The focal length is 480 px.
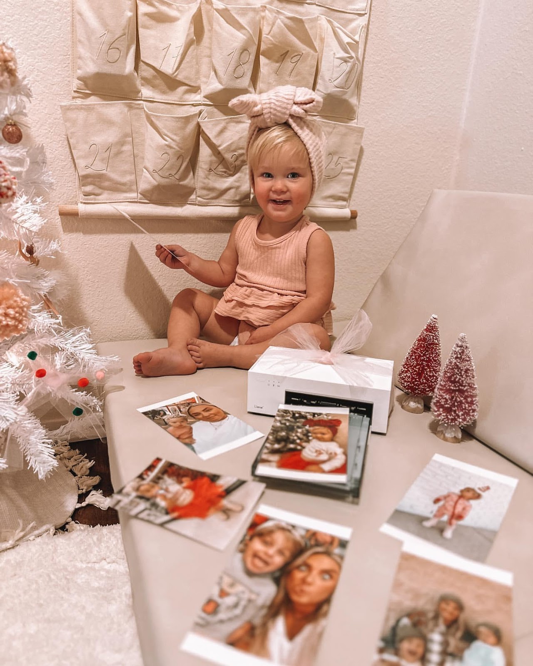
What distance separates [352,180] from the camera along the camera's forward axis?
56.3 inches

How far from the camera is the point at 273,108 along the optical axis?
3.51 ft

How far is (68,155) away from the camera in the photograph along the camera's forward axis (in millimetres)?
1158

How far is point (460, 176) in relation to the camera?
61.0 inches

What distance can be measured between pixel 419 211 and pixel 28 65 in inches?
45.7

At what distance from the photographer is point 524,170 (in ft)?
4.30

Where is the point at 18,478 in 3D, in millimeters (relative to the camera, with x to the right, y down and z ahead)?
(-576, 338, 1116)

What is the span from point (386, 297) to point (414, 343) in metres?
0.22

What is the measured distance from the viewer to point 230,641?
0.51 m

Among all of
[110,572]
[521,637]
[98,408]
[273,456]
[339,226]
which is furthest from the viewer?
[339,226]

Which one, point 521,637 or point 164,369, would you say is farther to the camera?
point 164,369

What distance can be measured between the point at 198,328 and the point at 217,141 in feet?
1.57

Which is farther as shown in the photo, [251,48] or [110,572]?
[251,48]

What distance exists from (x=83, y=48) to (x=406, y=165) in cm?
96

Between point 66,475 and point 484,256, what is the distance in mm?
1088

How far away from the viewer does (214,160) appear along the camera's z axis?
125cm

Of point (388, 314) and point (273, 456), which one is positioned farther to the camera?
point (388, 314)

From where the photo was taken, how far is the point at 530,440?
2.75 ft

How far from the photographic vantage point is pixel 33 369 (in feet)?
3.34

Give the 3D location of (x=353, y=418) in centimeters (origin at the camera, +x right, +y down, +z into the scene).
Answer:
(16, 16, 89)

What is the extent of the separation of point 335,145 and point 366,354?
2.01 feet

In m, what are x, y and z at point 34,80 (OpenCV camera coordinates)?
(-0.52, -0.57, 1.08)

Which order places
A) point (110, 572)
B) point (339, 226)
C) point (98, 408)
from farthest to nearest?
point (339, 226) > point (98, 408) > point (110, 572)
